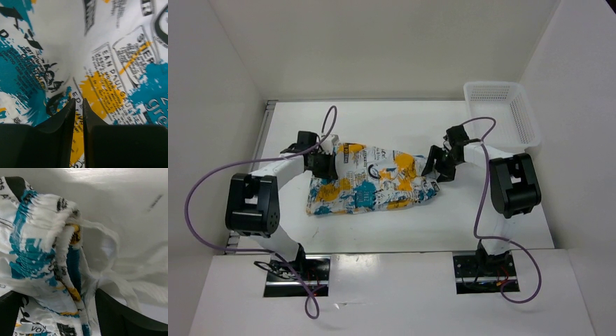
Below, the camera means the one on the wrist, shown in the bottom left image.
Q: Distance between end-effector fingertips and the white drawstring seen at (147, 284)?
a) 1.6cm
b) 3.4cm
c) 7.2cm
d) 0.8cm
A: c
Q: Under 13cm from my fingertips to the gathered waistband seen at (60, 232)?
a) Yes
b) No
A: a
